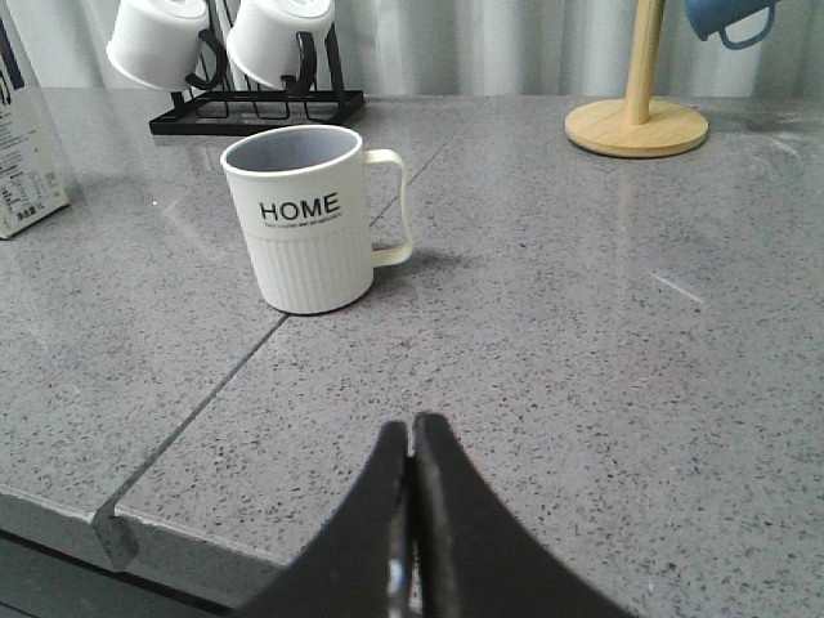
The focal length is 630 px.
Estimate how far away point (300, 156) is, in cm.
40.8
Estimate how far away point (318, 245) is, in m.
0.37
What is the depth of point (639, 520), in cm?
25.2
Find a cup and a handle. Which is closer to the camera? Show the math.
Cup: pixel (296, 179), depth ≈ 34.3 cm
Handle: pixel (390, 256), depth ≈ 41.9 cm
Comparison: 34.3 < 41.9
Closer to the camera: cup
